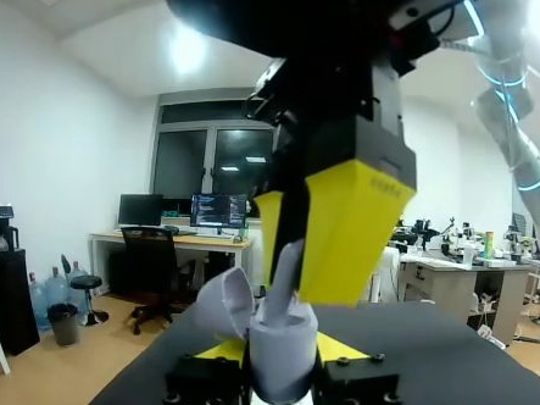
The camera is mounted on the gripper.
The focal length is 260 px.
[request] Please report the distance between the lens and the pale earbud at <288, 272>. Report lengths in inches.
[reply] Around 3.1 in.
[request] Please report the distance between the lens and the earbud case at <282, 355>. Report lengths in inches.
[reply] Around 2.7 in.
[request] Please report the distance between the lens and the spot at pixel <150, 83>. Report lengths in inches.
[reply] Around 104.4 in.
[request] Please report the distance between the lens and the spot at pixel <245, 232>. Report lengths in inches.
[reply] Around 100.7 in.
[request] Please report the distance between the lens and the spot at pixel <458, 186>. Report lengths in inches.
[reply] Around 98.1 in.
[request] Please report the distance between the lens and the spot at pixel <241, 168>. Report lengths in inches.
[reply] Around 122.7 in.
